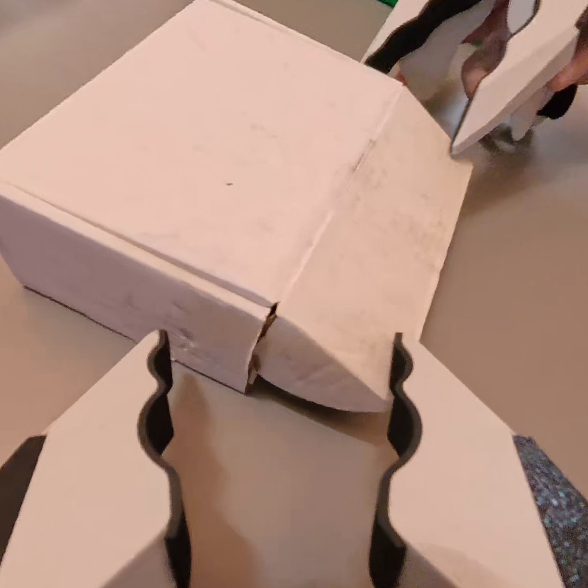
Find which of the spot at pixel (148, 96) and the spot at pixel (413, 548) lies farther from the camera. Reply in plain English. The spot at pixel (148, 96), by depth.
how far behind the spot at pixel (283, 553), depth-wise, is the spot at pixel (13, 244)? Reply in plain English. Roughly 2.1 centimetres.
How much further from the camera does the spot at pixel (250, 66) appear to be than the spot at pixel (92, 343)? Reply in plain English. 3.3 centimetres.
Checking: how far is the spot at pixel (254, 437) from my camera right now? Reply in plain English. It's roughly 16.3 centimetres from the lens.
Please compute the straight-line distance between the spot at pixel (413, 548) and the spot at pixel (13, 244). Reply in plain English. Looks like 16.2 centimetres.
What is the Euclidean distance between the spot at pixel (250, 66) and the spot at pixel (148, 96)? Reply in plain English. ~4.9 centimetres
